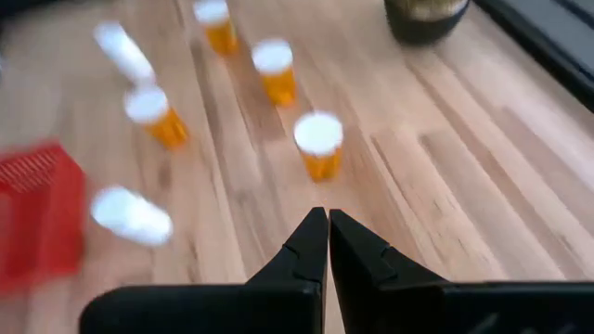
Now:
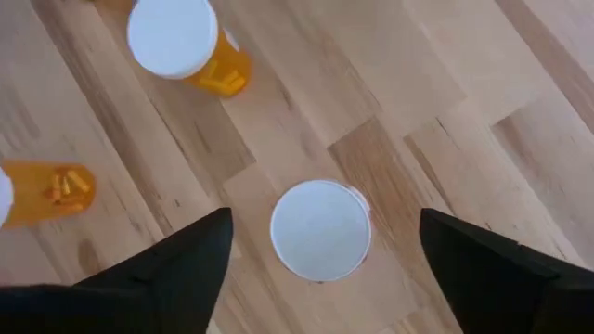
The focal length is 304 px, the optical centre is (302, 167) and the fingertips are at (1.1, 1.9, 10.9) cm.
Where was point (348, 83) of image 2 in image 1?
[344, 107]
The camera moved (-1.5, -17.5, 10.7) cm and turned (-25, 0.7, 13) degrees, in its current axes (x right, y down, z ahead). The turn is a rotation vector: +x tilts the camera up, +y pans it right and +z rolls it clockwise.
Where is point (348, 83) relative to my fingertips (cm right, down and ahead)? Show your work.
In image 1: (344, 107)
Lens distortion: small
Corrected for the turn = (344, 107) rotated by (25, -0.7, -13) degrees = (314, -64)
Parallax in y = -64 − 83 = -147 px
Pixels from centre = -64 − 167 = -231 px
Depth = (focal length × move down − pixels from centre × move ahead) / parallax = (304 × (-17.5) − (-231) × 10.7) / (-147) = (-5320 − (-2471.7)) / (-147) = -2848.3 / (-147) = 19.4 cm
Right of the camera = (x − centre x) × depth / focal length = (348 − 302) × 19.4 / 304 = 2.9 cm
Down from the camera = (y − centre y) × depth / focal length = (83 − 167) × 19.4 / 304 = -5.4 cm
From the fingertips = (right, down, depth) − fingertips = (2.9, -5.4, 19.4) − (1.1, 1.9, 10.9) = (1.8, -7.3, 8.5) cm
Between the fingers? no
